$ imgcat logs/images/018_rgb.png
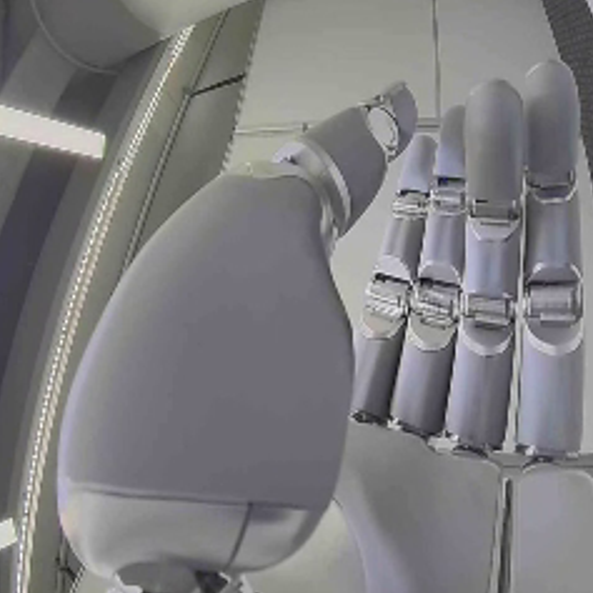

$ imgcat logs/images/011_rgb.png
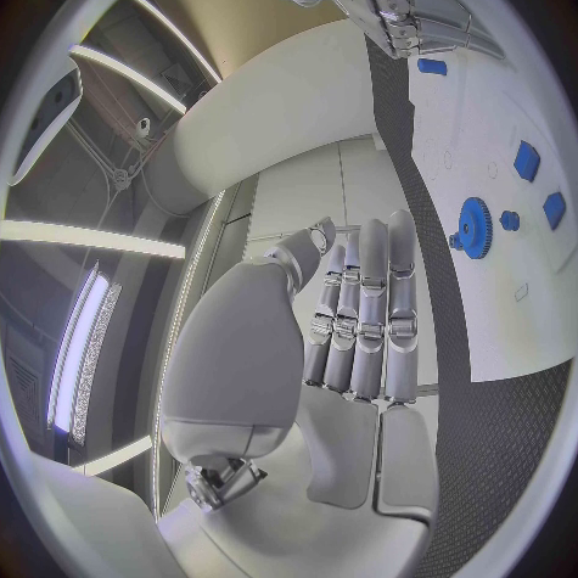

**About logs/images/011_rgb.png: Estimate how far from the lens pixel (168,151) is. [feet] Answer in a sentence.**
That's 3.8 feet.

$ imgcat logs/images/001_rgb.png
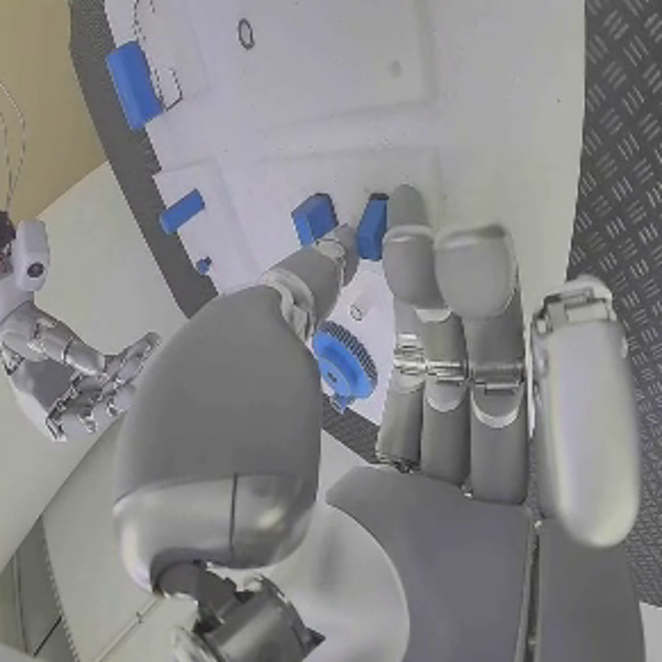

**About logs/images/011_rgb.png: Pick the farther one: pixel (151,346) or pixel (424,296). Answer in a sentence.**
Pixel (151,346) is the more distant one.

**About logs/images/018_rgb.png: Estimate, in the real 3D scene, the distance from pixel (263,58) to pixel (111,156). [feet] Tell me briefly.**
Best guess: 2.8 feet.

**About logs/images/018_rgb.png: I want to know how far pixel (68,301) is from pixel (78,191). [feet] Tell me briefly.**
Around 1.5 feet, point to point.

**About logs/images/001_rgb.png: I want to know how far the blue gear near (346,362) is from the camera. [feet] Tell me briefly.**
Depth: 0.7 feet.

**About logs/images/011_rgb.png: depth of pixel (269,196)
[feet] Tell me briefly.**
Looks like 5.0 feet.

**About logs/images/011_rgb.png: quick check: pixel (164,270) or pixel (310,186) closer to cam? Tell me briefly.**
Pixel (310,186), by the look of it.

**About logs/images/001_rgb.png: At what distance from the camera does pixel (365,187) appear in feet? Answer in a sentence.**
I'd estimate 0.4 feet.

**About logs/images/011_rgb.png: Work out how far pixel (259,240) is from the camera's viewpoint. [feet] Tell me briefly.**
4.6 feet, roughly.

